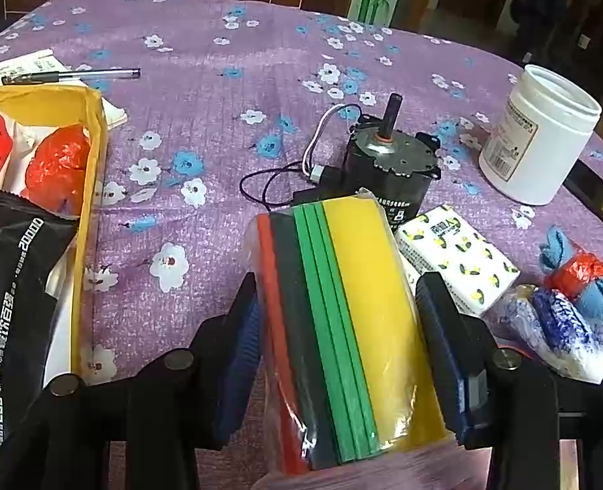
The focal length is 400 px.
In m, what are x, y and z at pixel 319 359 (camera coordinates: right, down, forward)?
(0.004, 0.030, 0.103)

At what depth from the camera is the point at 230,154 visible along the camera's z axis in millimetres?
291

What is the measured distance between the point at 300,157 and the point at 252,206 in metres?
0.06

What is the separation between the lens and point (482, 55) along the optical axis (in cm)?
60.9

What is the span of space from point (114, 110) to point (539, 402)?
1.106ft

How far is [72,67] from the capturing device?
33.1cm

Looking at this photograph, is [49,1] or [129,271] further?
[49,1]

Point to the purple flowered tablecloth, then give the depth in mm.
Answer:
[230,64], 392 mm

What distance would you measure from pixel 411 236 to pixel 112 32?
1.372ft

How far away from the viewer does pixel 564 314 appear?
7.11 inches

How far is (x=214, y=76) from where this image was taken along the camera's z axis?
14.53 inches

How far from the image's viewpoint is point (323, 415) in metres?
0.10

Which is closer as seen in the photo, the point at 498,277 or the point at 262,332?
the point at 262,332

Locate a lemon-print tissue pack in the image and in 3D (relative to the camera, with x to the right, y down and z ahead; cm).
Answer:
[456, 259], at (9.1, 1.1, 22.6)

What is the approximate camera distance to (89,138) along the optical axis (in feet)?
0.69

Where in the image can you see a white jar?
(542,136)

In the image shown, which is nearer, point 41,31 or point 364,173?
point 364,173

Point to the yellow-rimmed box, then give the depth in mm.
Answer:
(91, 167), 189 mm

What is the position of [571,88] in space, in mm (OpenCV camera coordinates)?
(248, -135, 288)

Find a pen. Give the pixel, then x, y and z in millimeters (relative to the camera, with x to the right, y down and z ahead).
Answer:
[73,75], at (-223, -149, 315)

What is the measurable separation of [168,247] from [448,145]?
0.29 metres

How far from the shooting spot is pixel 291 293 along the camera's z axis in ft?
0.37
